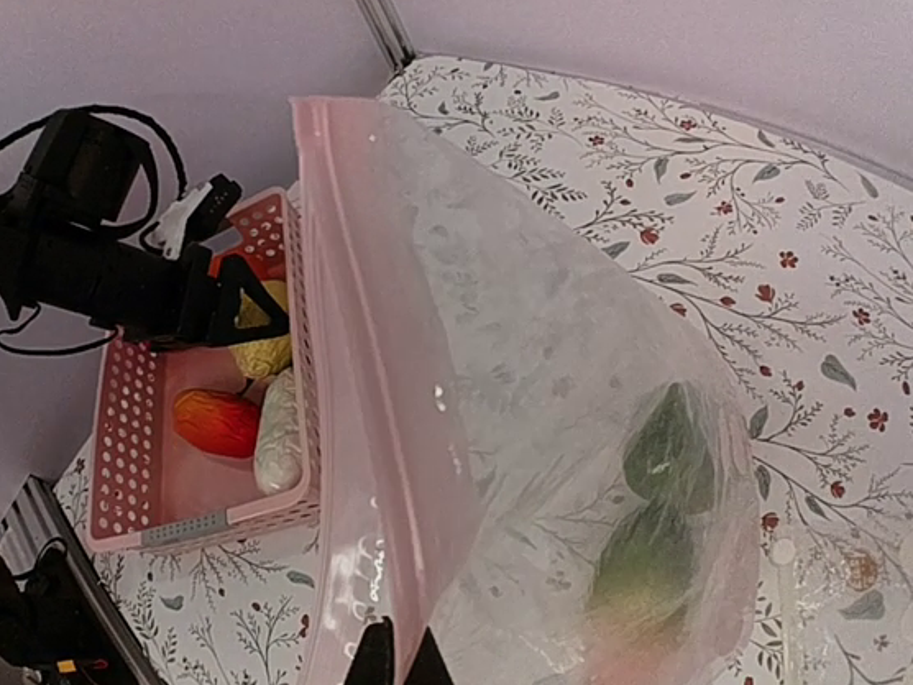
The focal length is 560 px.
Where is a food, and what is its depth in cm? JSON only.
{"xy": [214, 421], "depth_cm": 42.8}
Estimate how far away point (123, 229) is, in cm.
35.0
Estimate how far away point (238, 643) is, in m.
0.382
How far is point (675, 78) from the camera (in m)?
0.465
